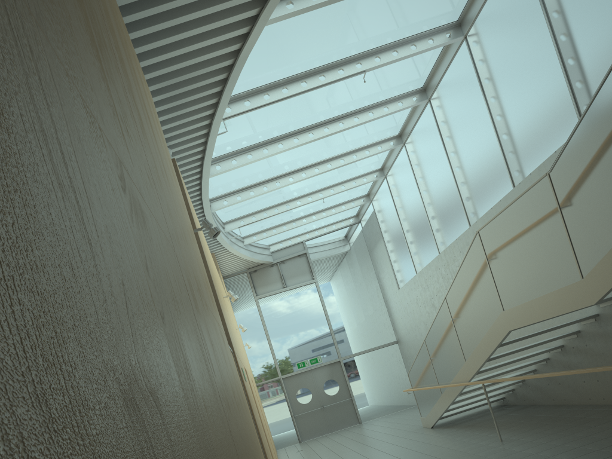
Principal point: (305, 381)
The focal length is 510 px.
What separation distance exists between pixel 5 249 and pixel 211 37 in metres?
6.16

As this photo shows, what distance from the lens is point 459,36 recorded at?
779 cm

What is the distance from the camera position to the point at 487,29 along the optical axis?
7264 millimetres

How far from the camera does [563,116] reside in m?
6.33

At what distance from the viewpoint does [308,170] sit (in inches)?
434

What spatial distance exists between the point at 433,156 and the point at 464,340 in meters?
4.69

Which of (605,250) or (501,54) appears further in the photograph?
(501,54)

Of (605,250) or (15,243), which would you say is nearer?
(15,243)

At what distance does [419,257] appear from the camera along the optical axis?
40.5ft

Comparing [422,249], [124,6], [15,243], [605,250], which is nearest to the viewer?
[15,243]

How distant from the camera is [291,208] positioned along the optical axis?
41.6 ft

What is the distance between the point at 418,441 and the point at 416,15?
6528 mm

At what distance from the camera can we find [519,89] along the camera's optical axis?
6.98m

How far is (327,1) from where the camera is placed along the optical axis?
19.3 ft

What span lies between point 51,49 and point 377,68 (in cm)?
830

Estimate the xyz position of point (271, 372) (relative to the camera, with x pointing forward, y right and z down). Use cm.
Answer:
(1588, -107, -28)

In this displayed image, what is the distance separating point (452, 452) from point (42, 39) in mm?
7076

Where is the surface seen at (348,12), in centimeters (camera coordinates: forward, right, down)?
(658, 55, -479)

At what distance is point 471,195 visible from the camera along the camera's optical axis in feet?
29.8

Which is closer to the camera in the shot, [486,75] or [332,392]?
[486,75]

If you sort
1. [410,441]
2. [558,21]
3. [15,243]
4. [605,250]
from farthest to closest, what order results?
[410,441] > [558,21] > [605,250] > [15,243]

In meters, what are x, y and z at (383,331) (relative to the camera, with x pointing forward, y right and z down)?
(16.20, 2.47, -1.60)

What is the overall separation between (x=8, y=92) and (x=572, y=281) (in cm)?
502
